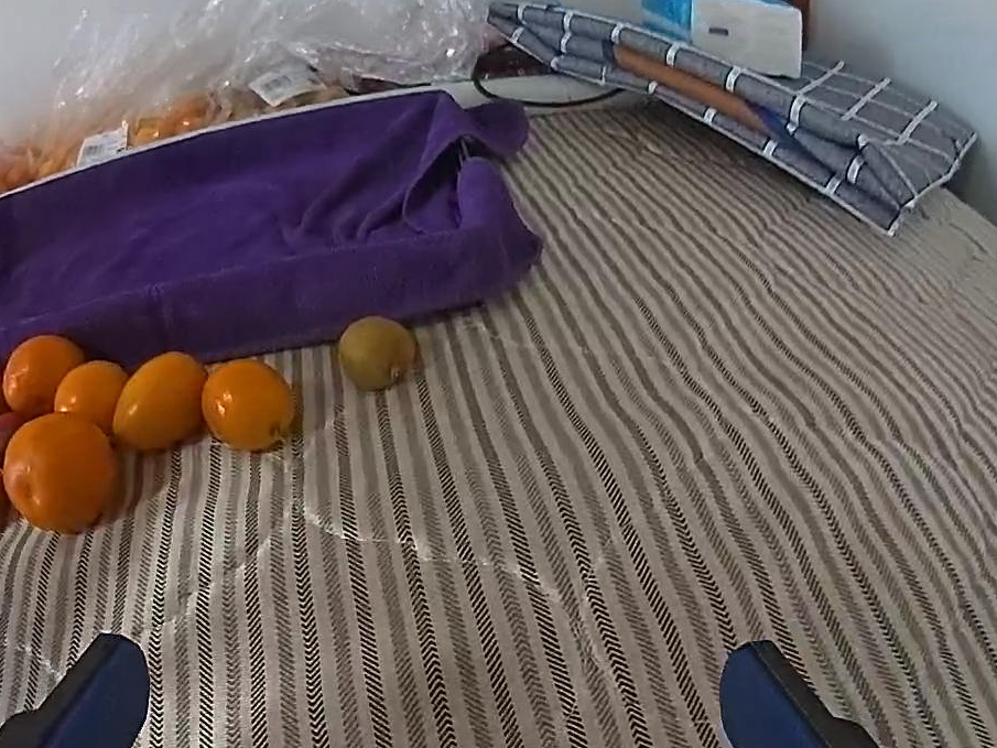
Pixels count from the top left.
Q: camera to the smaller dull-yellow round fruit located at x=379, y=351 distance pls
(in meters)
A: 0.242 meters
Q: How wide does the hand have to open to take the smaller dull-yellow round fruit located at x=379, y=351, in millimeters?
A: 27 millimeters
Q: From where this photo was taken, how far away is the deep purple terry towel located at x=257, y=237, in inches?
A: 13.5 inches
